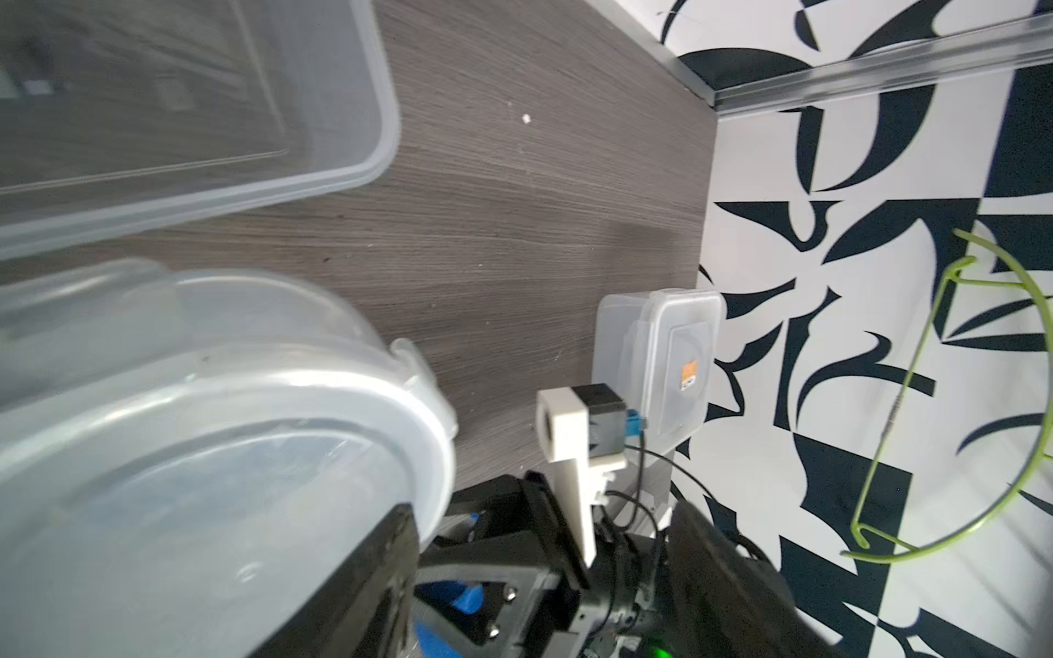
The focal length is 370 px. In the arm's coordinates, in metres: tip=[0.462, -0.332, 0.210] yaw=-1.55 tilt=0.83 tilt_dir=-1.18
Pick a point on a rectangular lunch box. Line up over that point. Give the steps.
Rectangular lunch box: at (654, 364)
Where the gripper would land: (318, 362)
Offset right in the image ≈ 0.276 m
Offset up in the image ≈ -0.048 m
Image right, in the arm's axes = (cos(yaw), sin(yaw)) = (cos(-1.55), sin(-1.55)) = (0.021, -1.000)
Image up, in the arm's axes = (-sin(yaw), cos(yaw)) = (1.000, 0.021)
Move = offset right · image right + offset up · image up = 0.276 · (0.021, -1.000) + (-0.048) · (1.000, 0.021) = (-0.042, -0.277) m
Target = tip + move = (0.462, -0.332) + (-0.042, -0.277) = (0.420, -0.609) m
Length of the move = √((-0.042)² + (-0.277)²) = 0.280 m
Already lined up (within 0.02 m)? 0.280 ≥ 0.02, so no
